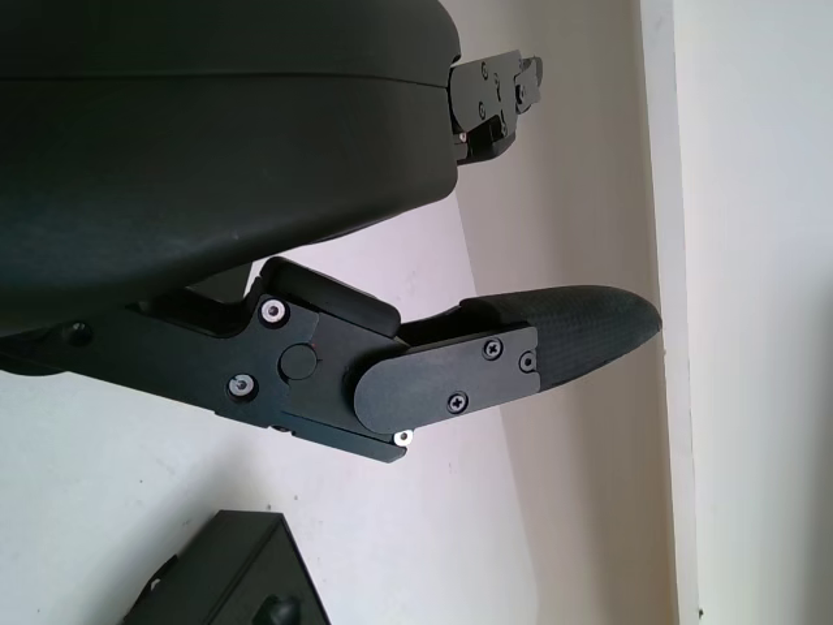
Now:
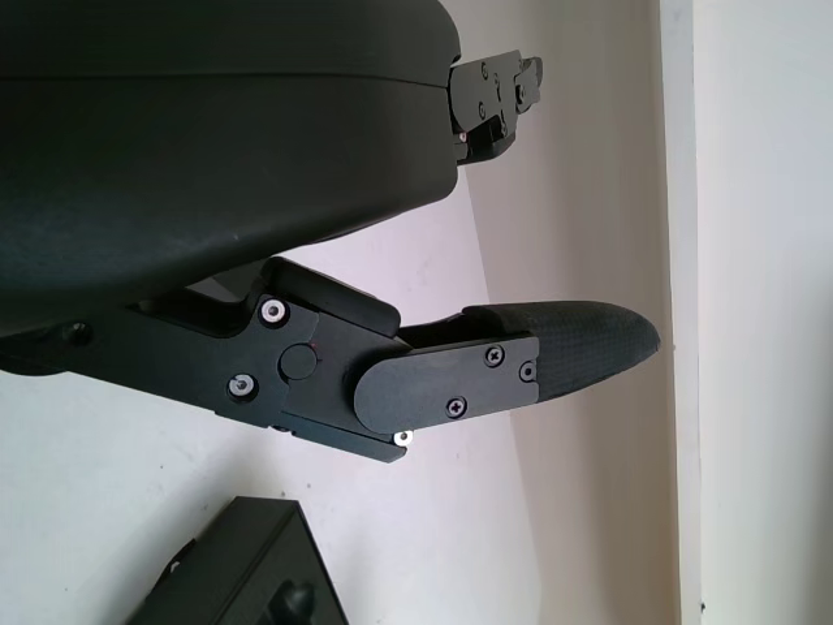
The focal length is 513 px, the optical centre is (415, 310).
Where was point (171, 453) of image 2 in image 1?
[151, 467]
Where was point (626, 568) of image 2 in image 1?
[622, 574]
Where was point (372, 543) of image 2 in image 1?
[362, 555]
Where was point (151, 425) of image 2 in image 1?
[130, 438]
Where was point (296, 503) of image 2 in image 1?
[280, 515]
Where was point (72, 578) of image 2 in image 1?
[45, 599]
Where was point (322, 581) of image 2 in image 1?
[308, 595]
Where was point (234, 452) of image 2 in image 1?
[218, 465]
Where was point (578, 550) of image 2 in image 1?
[573, 557]
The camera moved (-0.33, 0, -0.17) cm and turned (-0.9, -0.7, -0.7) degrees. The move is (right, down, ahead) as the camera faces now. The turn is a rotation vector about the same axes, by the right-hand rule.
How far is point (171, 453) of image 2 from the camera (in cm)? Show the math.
In image 1: (151, 467)
Lens distortion: small
Corrected for the turn = (151, 467) rotated by (0.9, 0.7, 0.7) degrees = (158, 454)
Disparity in x = 158 - 171 = -13 px
Pixels from centre = 158 - 415 = -257 px
Depth = (focal length · move right - pixels from centre · move ahead) / disparity = (513 · (-0.33) - (-257) · (-0.17)) / (-13) = (-169.29 - 43.69) / (-13) = -212.98 / (-13) = 16.4 cm
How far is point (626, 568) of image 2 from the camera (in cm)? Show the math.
In image 1: (622, 574)
Lens distortion: small
Corrected for the turn = (622, 574) rotated by (0.9, 0.7, 0.7) degrees = (624, 568)
Disparity in x = 624 - 626 = -2 px, too small to triangulate
Depth by eye ≈ 50.5 cm
